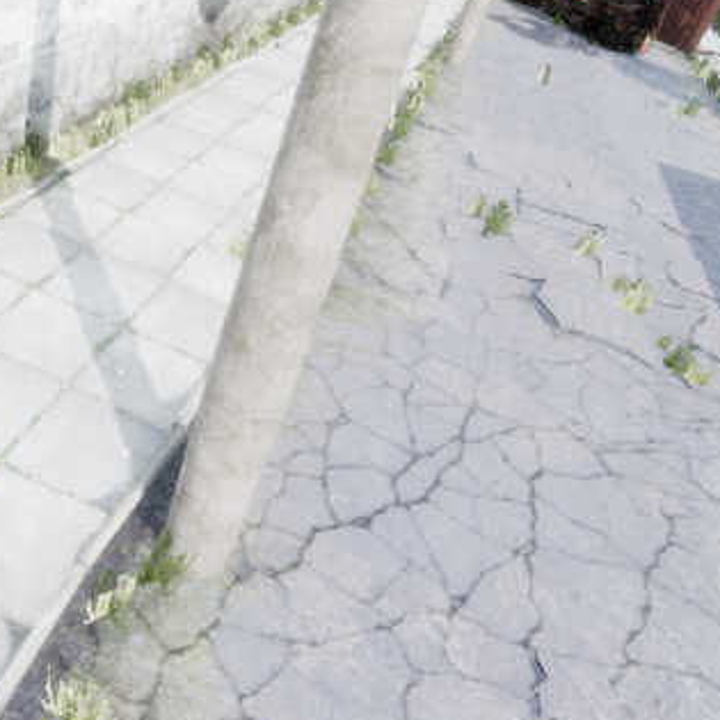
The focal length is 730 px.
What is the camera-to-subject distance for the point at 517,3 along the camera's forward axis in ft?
100

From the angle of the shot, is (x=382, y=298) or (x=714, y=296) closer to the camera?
(x=382, y=298)

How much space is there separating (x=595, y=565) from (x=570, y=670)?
1.15m

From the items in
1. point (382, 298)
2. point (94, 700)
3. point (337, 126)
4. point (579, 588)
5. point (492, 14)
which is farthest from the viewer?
point (492, 14)

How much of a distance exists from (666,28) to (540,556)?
3144cm

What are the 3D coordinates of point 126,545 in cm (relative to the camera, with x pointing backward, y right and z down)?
(-507, -165, 128)

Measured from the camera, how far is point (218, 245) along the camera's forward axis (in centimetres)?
847

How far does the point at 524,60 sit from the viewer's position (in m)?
21.7

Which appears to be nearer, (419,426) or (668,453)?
(419,426)

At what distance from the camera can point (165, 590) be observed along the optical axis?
15.9ft

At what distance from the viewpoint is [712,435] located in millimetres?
8809

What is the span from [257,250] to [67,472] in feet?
9.03

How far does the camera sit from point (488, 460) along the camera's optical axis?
23.5 ft

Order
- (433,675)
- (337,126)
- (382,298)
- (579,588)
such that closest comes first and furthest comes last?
(337,126)
(433,675)
(579,588)
(382,298)

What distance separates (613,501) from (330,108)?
17.5 feet

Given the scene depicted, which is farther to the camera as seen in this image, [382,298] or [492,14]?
[492,14]

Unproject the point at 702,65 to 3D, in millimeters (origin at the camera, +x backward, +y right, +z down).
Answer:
(-27903, 11953, -10749)

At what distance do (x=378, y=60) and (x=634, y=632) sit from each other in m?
4.94

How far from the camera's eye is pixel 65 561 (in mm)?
4710

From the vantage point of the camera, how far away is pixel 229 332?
13.0 feet

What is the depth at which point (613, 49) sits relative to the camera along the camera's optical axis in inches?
1061

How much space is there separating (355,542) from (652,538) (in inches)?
111

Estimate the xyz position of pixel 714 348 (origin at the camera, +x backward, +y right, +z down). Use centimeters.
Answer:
(-1050, 442, -24)
